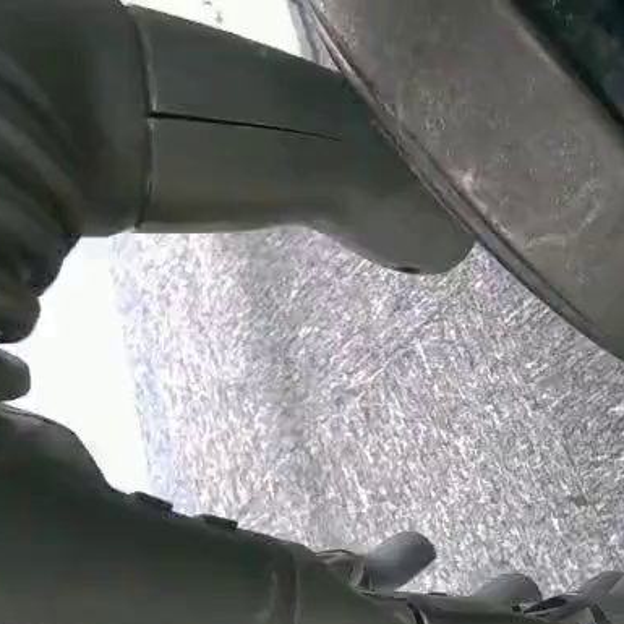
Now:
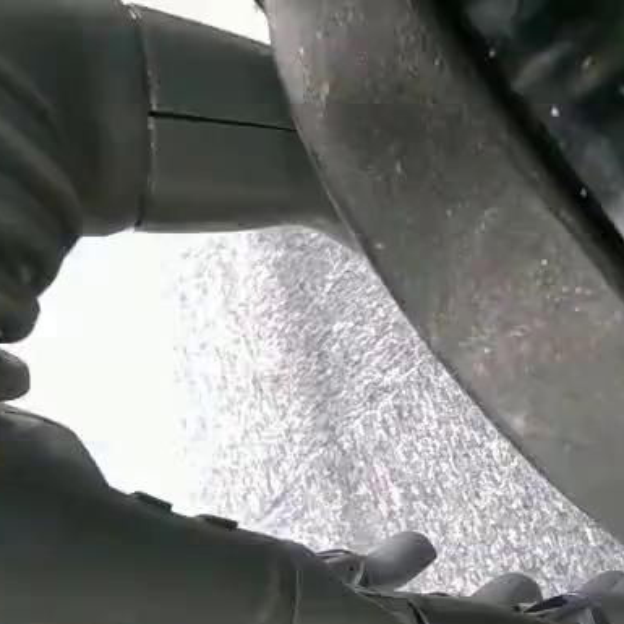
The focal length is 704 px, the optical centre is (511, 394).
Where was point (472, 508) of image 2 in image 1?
[440, 505]
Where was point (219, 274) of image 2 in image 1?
[182, 286]
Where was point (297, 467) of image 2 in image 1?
[264, 474]
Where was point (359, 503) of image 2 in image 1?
[327, 507]
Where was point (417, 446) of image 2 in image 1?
[384, 447]
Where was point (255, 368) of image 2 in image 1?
[220, 378]
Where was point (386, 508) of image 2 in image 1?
[355, 510]
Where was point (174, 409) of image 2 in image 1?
[137, 422]
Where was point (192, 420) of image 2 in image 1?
[155, 432]
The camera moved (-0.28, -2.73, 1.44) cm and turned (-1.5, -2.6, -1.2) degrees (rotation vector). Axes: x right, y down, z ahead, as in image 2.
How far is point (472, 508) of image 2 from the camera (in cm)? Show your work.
Match in image 1: (440, 505)
Lens distortion: small
Without the rotation = (440, 505) rotated by (1.5, 2.6, 1.2) degrees = (470, 485)
Disparity in y = 485 - 508 = -23 px
Pixels from centre = 485 - 394 = 91 px
Depth = (focal length × move down - pixels from centre × move ahead) / disparity = (704 × (-2.73) - 91 × 1.44) / (-23) = (-1921.92 - 131.04) / (-23) = -2052.96 / (-23) = 89.3 cm
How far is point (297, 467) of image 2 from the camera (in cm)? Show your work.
Match in image 1: (264, 474)
Lens distortion: small
Without the rotation = (264, 474) rotated by (1.5, 2.6, 1.2) degrees = (299, 450)
Disparity in y = 450 - 467 = -17 px
Pixels from centre = 450 - 394 = 56 px
Depth = (focal length × move down - pixels from centre × move ahead) / disparity = (704 × (-2.73) - 56 × 1.44) / (-17) = (-1921.92 - 80.64) / (-17) = -2002.56 / (-17) = 117.8 cm
